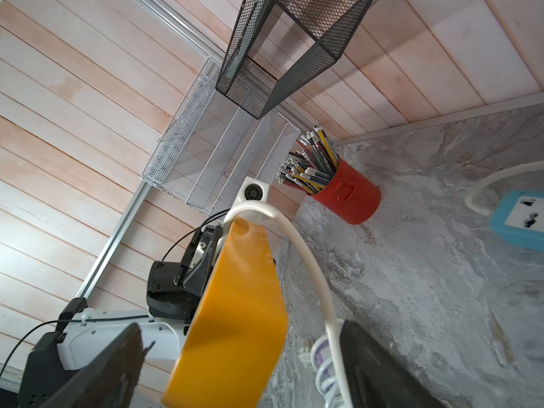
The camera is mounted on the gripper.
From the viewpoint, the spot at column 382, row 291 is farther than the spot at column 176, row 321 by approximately 8.0 centimeters.
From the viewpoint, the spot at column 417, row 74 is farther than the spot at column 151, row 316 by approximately 13.6 centimeters.
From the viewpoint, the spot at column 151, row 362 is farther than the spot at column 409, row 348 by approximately 36.0 centimeters.
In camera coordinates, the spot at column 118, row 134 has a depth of 60.5 centimeters.
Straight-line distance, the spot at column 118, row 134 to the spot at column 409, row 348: 75.3 centimeters.
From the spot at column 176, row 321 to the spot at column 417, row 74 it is 55.3 centimeters.
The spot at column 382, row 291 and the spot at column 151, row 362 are 70.3 centimeters apart.
